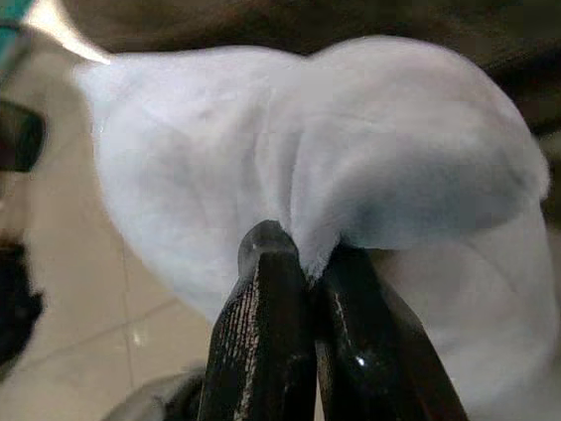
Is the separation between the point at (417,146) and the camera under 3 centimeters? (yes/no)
No
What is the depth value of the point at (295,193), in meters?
Roughly 0.079 meters
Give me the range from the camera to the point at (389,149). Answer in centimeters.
Roughly 6.7 centimeters
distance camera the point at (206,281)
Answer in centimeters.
Roughly 12.7 centimeters
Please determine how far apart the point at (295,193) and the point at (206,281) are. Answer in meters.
Roughly 0.061 meters
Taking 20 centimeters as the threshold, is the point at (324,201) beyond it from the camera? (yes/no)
No
